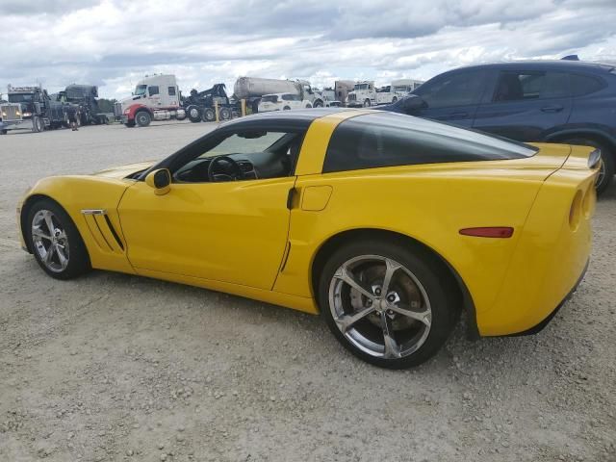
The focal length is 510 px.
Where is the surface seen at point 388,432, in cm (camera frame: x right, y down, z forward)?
(35, 87, 221)

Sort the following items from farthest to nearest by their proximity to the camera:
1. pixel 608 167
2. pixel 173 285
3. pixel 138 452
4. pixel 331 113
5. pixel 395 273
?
1. pixel 608 167
2. pixel 173 285
3. pixel 331 113
4. pixel 395 273
5. pixel 138 452

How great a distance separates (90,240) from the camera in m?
3.79

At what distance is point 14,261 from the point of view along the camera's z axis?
462 cm

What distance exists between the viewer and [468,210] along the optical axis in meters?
2.27

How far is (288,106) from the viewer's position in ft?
113

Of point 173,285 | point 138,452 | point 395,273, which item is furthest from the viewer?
point 173,285

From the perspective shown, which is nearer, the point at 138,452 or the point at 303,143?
the point at 138,452

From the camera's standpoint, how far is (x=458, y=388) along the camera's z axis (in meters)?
2.49

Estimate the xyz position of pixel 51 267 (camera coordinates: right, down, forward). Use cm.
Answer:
(-204, 29, 407)

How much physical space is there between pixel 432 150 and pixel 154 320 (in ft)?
6.69

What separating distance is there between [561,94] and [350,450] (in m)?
5.10

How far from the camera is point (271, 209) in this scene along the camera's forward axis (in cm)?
284

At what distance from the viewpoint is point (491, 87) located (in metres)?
6.11

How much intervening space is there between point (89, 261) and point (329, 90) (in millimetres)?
50164

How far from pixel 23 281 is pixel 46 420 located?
6.81ft

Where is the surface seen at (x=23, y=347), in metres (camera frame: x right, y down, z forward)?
(-1.70, 0.70, 3.07)

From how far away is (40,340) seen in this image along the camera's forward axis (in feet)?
10.3

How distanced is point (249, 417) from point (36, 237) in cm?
272

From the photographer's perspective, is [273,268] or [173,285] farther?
[173,285]

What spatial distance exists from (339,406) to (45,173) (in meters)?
10.1

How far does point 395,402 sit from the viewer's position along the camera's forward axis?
7.88 ft
